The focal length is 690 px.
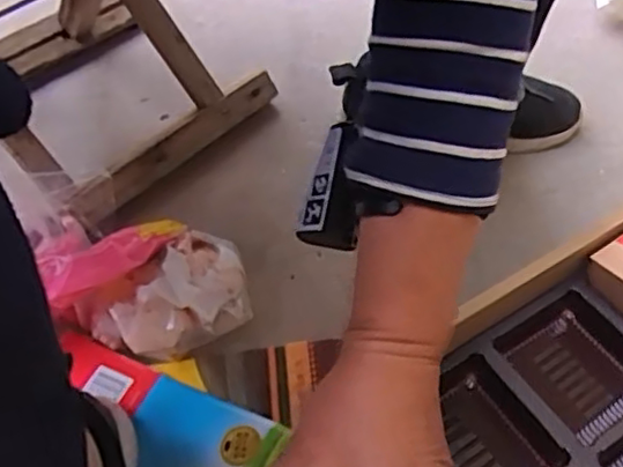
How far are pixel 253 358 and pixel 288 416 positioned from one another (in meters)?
0.065

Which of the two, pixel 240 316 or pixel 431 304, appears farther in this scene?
pixel 240 316

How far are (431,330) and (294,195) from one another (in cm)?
40.4

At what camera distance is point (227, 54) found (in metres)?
0.856

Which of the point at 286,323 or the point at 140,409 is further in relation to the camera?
the point at 286,323

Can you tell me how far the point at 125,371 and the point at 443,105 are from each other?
37.2 centimetres

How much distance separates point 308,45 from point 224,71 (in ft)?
0.350

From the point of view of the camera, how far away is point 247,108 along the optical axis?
0.762m

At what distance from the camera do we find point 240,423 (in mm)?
572

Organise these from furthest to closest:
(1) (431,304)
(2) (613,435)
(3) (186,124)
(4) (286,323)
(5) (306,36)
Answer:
(5) (306,36), (3) (186,124), (4) (286,323), (2) (613,435), (1) (431,304)

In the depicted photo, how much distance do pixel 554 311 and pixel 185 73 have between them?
440mm

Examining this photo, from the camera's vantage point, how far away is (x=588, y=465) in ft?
1.563

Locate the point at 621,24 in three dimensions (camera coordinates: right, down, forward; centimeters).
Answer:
(39.9, -27.1, 83.0)

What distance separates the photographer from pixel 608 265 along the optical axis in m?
0.556

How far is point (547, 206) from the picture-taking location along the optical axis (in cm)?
70.1

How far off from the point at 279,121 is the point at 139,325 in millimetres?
299

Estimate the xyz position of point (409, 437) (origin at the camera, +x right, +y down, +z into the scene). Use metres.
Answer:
(0.046, 0.094, 0.323)

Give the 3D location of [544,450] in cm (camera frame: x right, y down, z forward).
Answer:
(17.6, 16.4, 51.0)

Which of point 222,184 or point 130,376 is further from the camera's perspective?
point 222,184

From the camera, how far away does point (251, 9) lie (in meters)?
0.907

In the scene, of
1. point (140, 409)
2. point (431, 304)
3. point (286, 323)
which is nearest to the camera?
point (431, 304)

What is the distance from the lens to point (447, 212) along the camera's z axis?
1.104 feet

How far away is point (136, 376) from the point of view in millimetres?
602
